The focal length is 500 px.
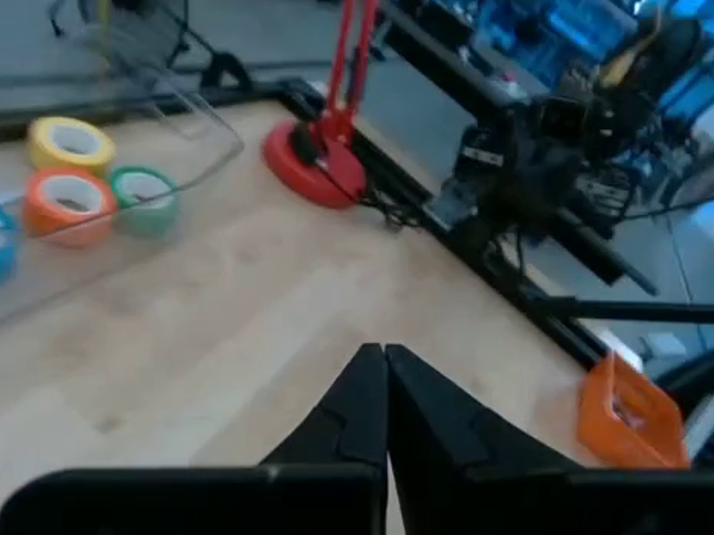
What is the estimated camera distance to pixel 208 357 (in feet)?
1.24

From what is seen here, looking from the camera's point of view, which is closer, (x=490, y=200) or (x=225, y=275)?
(x=225, y=275)

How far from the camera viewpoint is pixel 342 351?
1.527 ft

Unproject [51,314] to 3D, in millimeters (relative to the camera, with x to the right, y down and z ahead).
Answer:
(-212, 33, 330)

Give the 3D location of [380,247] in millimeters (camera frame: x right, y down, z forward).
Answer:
(29, -25, 627)

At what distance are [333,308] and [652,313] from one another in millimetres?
440

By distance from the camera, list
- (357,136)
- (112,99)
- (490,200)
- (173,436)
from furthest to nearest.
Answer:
(357,136)
(490,200)
(112,99)
(173,436)

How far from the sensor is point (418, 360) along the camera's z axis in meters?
0.10

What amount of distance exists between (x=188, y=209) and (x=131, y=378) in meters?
0.20

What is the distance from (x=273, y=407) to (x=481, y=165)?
1.124ft

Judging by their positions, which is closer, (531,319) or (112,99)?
(112,99)

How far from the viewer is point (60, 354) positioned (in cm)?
31.6

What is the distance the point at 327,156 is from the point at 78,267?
355 millimetres

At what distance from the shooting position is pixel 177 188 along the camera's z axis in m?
0.48

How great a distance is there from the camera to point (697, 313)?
2.083 ft

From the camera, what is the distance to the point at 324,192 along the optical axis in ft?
2.00

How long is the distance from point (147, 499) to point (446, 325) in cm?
56.9

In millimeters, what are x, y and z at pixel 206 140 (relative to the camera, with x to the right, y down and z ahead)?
(-177, -149, 575)

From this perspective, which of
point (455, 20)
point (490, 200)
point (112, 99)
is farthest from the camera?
point (455, 20)

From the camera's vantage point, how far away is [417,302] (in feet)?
1.93

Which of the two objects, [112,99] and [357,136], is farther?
[357,136]

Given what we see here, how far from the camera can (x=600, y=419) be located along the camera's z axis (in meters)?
0.56

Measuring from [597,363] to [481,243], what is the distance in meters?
0.23
